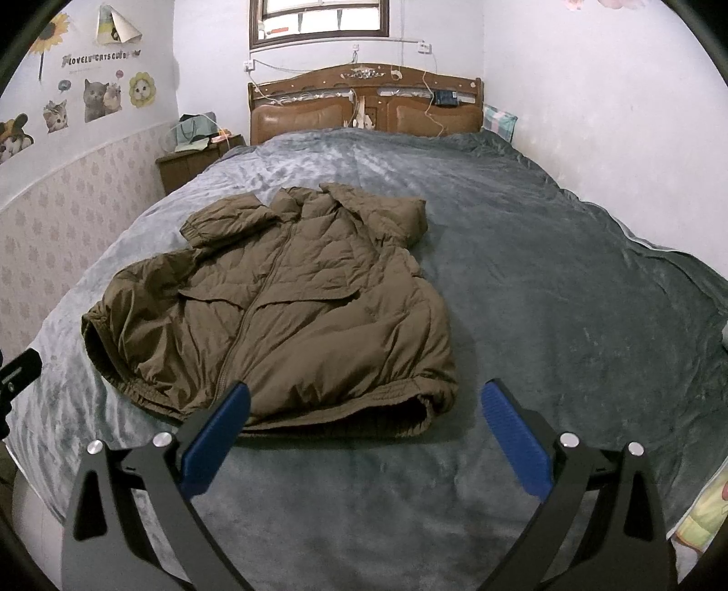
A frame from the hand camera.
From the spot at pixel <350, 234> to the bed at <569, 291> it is 46.7 cm.
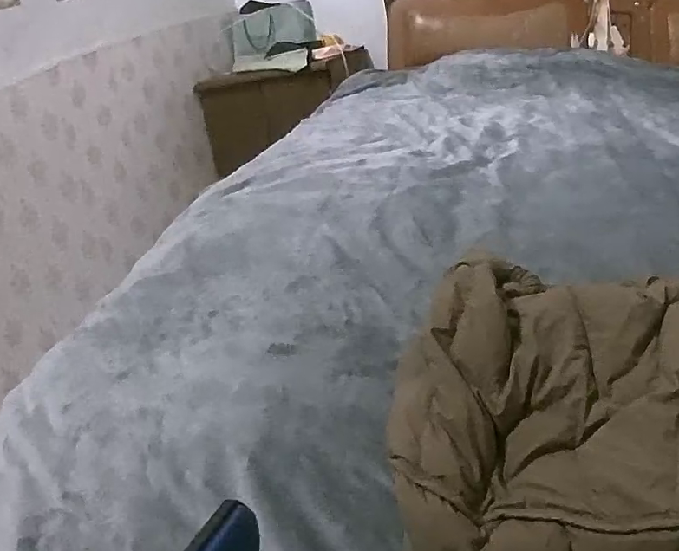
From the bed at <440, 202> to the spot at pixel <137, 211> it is 150.7 cm.
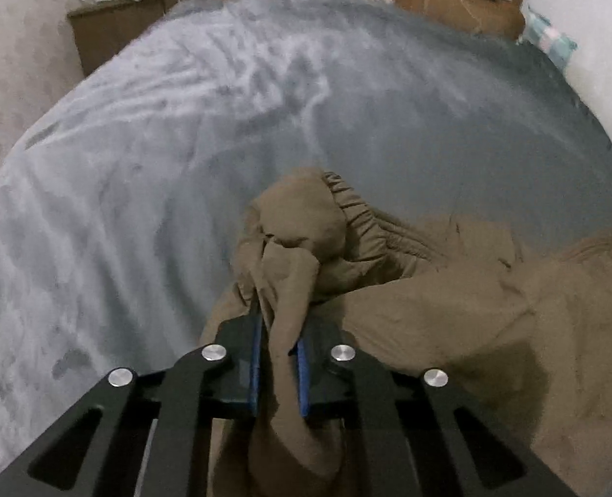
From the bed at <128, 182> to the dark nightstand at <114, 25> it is 135.6 cm.
